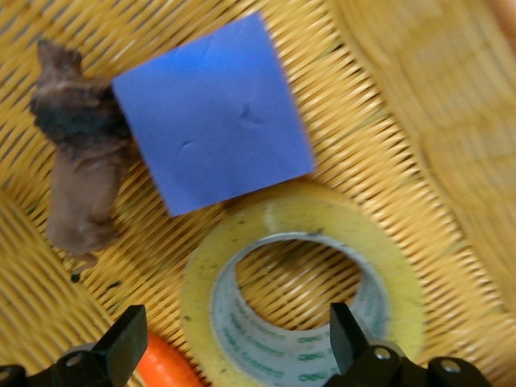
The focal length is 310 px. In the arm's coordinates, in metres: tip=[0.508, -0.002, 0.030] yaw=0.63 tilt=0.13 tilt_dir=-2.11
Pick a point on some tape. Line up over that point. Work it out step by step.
Tape: pixel (322, 218)
Spot straight below the gripper: (245, 288)
Error right in the picture ≈ 0.039 m
Error up in the picture ≈ 0.056 m
Picture right, in the arm's axes = (cos(yaw), sin(yaw)) = (cos(0.63), sin(0.63)) = (0.808, 0.589)
Picture up, in the arm's axes = (-sin(yaw), cos(yaw)) = (-0.589, 0.808)
Move = error right × picture right + error up × picture up = 0.039 × (0.808, 0.589) + 0.056 × (-0.589, 0.808) = (-0.001, 0.068) m
New position = tip + move = (0.508, -0.002) + (-0.001, 0.068) = (0.507, 0.066) m
Length of the move = √((-0.001)² + 0.068²) = 0.068 m
Lined up before moving (within 0.02 m)? 0.068 ≥ 0.02, so no
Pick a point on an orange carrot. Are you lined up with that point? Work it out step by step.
Orange carrot: pixel (164, 368)
Spot straight below the gripper: (245, 288)
Error right in the picture ≈ -0.049 m
Error up in the picture ≈ -0.047 m
Picture right, in the arm's axes = (cos(yaw), sin(yaw)) = (cos(0.63), sin(0.63)) = (0.808, 0.589)
Picture up, in the arm's axes = (-sin(yaw), cos(yaw)) = (-0.589, 0.808)
Move = error right × picture right + error up × picture up = -0.049 × (0.808, 0.589) + (-0.047) × (-0.589, 0.808) = (-0.012, -0.067) m
New position = tip + move = (0.508, -0.002) + (-0.012, -0.067) = (0.496, -0.069) m
Length of the move = √((-0.012)² + (-0.067)²) = 0.068 m
Lined up (within 0.02 m)? 0.068 ≥ 0.02, so no
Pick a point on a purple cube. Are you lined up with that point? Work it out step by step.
Purple cube: pixel (210, 112)
Spot straight below the gripper: (245, 288)
Error right in the picture ≈ -0.001 m
Error up in the picture ≈ 0.097 m
Picture right, in the arm's axes = (cos(yaw), sin(yaw)) = (cos(0.63), sin(0.63)) = (0.808, 0.589)
Picture up, in the arm's axes = (-sin(yaw), cos(yaw)) = (-0.589, 0.808)
Move = error right × picture right + error up × picture up = -0.001 × (0.808, 0.589) + 0.097 × (-0.589, 0.808) = (-0.058, 0.078) m
New position = tip + move = (0.508, -0.002) + (-0.058, 0.078) = (0.450, 0.076) m
Length of the move = √((-0.058)² + 0.078²) = 0.097 m
Lined up (within 0.02 m)? 0.097 ≥ 0.02, so no
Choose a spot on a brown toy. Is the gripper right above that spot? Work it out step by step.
Brown toy: pixel (77, 176)
Spot straight below the gripper: (245, 288)
Error right in the picture ≈ -0.062 m
Error up in the picture ≈ 0.073 m
Picture right, in the arm's axes = (cos(yaw), sin(yaw)) = (cos(0.63), sin(0.63)) = (0.808, 0.589)
Picture up, in the arm's axes = (-sin(yaw), cos(yaw)) = (-0.589, 0.808)
Move = error right × picture right + error up × picture up = -0.062 × (0.808, 0.589) + 0.073 × (-0.589, 0.808) = (-0.093, 0.022) m
New position = tip + move = (0.508, -0.002) + (-0.093, 0.022) = (0.415, 0.020) m
Length of the move = √((-0.093)² + 0.022²) = 0.096 m
Lined up (within 0.02 m)? 0.096 ≥ 0.02, so no
